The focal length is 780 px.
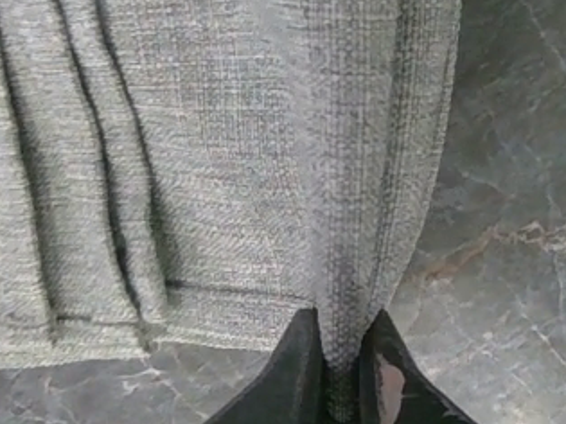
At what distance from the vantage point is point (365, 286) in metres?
0.124

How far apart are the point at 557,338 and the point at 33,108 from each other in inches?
4.48

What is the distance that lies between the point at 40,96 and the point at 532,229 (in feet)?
0.320

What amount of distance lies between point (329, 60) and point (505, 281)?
63 millimetres

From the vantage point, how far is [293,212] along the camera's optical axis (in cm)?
15.3

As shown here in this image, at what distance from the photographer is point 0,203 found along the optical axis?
16.1cm

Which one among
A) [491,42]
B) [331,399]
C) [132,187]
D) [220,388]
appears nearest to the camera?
[331,399]

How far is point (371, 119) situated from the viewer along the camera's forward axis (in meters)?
0.119

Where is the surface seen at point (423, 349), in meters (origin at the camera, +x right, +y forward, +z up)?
(0.030, 0.164, -0.030)

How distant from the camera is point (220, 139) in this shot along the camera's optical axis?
15.1 cm

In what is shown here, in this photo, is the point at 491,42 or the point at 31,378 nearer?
the point at 491,42

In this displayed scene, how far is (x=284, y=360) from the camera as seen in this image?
11.6 centimetres

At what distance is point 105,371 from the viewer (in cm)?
18.9

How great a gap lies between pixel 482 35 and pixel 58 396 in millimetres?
134

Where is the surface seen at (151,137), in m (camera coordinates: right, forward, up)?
(-0.025, 0.153, 0.014)

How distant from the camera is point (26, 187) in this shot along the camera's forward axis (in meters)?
0.159

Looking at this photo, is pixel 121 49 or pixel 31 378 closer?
pixel 121 49

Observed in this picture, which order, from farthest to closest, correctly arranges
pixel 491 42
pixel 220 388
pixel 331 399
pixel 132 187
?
1. pixel 220 388
2. pixel 132 187
3. pixel 491 42
4. pixel 331 399

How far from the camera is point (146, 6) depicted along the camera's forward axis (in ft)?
0.469

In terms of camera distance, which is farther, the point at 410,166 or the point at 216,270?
the point at 216,270

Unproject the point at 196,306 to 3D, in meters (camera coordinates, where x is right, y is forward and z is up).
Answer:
(-0.018, 0.168, -0.020)

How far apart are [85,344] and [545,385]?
10.1 cm

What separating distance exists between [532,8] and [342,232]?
0.168 feet
